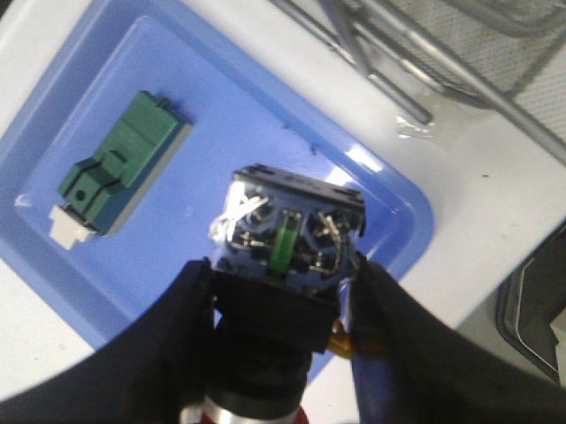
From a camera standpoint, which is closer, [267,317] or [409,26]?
[267,317]

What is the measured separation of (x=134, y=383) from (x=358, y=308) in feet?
0.21

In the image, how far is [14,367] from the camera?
16.49 inches

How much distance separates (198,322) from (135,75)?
0.33 m

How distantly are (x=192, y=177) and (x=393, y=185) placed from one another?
16.7 centimetres

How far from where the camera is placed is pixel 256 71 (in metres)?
0.33

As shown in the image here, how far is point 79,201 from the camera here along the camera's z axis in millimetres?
339

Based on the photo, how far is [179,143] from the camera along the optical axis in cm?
36.3

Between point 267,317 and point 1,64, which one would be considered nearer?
point 267,317

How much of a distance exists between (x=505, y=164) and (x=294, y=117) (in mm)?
156

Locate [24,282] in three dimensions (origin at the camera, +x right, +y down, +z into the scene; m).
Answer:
(-0.225, 0.078, 0.379)

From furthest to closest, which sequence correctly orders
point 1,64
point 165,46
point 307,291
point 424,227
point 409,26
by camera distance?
point 1,64, point 165,46, point 424,227, point 409,26, point 307,291

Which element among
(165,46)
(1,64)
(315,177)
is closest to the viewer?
(315,177)

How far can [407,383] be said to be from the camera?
0.07 metres

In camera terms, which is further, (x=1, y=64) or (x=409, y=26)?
(x=1, y=64)

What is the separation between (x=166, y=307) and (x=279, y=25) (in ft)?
1.01

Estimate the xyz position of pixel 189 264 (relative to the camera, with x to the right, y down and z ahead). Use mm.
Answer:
(-25, 19, 116)

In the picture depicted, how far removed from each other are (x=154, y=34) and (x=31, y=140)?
141 mm

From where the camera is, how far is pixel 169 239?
37.5 cm

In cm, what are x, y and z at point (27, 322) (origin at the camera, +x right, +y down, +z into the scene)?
(-24.2, 12.3, 41.3)

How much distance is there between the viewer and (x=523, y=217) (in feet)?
1.02

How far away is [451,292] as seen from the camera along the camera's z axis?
324 mm

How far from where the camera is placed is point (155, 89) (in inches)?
14.74
